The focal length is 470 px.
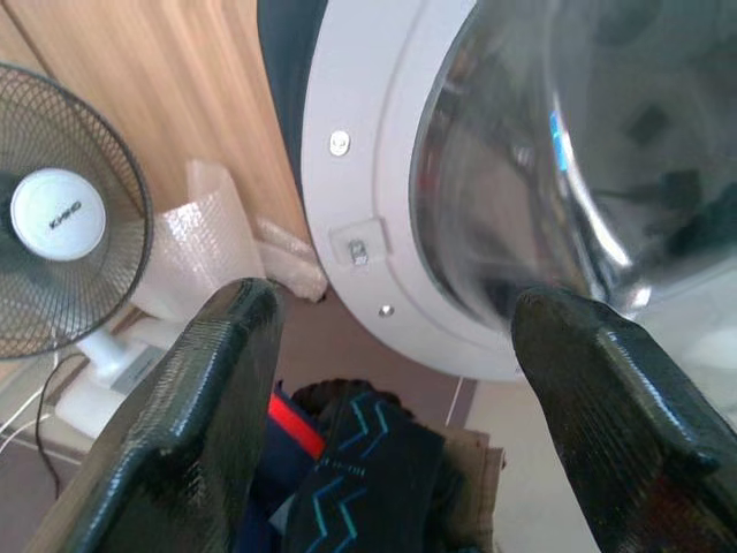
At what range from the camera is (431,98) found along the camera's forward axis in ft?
0.82

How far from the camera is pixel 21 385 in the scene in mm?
871

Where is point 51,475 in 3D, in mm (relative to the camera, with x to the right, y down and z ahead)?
(-501, 308, 730)

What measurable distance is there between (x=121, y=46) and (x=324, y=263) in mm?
692

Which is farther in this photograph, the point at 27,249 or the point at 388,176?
the point at 27,249

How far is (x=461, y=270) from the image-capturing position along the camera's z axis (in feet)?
1.01

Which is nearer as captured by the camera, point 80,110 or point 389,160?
point 389,160

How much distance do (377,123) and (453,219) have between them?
0.236ft

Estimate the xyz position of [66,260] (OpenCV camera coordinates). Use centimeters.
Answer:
(-34.1, -1.8, 51.9)

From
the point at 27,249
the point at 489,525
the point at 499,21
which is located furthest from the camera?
the point at 27,249

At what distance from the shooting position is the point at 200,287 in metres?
0.78

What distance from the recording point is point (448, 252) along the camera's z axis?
0.30 m

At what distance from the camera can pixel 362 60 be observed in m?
0.24

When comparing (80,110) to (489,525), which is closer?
(489,525)

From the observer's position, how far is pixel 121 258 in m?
0.65

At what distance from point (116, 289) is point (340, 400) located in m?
0.43

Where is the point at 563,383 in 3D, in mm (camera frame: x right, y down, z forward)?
(34, 19, 83)

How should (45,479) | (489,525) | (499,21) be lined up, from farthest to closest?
(45,479) > (489,525) > (499,21)

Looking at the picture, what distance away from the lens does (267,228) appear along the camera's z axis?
2.920 feet

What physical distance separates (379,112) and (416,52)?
0.04 meters

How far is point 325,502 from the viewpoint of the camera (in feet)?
0.99

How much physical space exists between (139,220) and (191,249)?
0.295ft

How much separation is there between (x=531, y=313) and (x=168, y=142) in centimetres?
91.2
